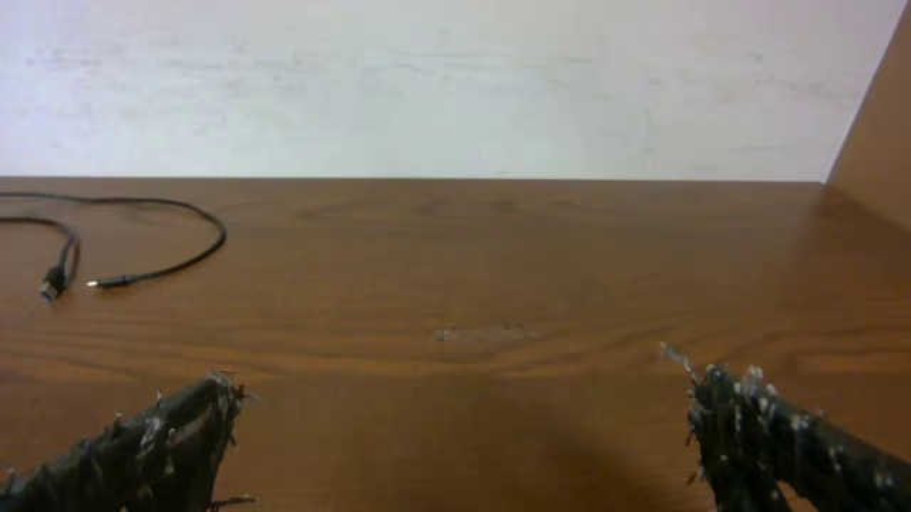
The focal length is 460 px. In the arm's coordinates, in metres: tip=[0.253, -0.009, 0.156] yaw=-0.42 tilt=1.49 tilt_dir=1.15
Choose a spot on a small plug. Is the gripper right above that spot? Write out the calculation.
Small plug: at (54, 279)
Spot straight below the gripper: below the picture
Error right in the picture ≈ -0.338 m
Error up in the picture ≈ 0.261 m
Picture right, in the arm's axes = (cos(yaw), sin(yaw)) = (cos(-0.42), sin(-0.42)) = (0.913, -0.408)
Picture up, in the arm's axes = (-sin(yaw), cos(yaw)) = (0.408, 0.913)
Move = error right · picture right + error up · picture up = -0.338 · (0.913, -0.408) + 0.261 · (0.408, 0.913) = (-0.202, 0.376) m
New position = tip + move = (0.253, -0.009) + (-0.202, 0.376) = (0.051, 0.367) m
Distance to move = √((-0.202)² + 0.376²) = 0.427 m
Lined up (within 0.02 m)? 0.427 ≥ 0.02, so no
